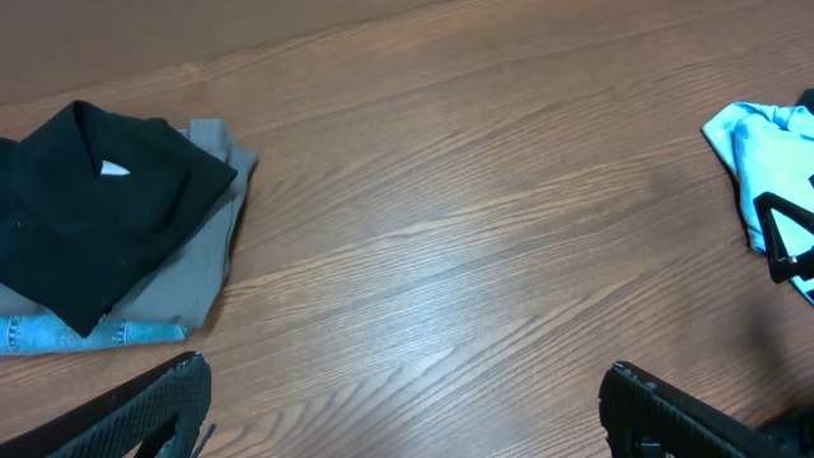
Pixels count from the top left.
| fingertip distance (the black trousers at 102,216) | 432 mm. |
